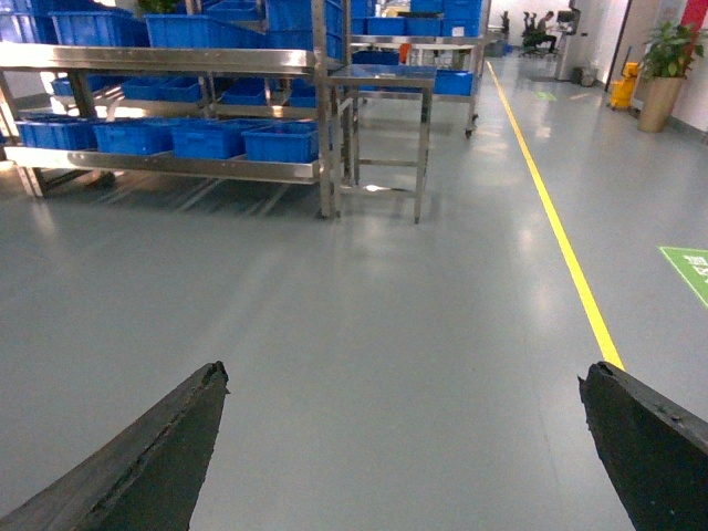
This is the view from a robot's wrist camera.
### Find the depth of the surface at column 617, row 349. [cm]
163.8 cm.

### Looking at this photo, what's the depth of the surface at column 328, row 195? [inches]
Maybe 101.2 in.

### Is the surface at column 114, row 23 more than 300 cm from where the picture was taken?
no

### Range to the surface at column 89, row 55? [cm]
It's roughly 225.4 cm from the lens.

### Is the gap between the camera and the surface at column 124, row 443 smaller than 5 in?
yes

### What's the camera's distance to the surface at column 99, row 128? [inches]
Maybe 97.4 in.

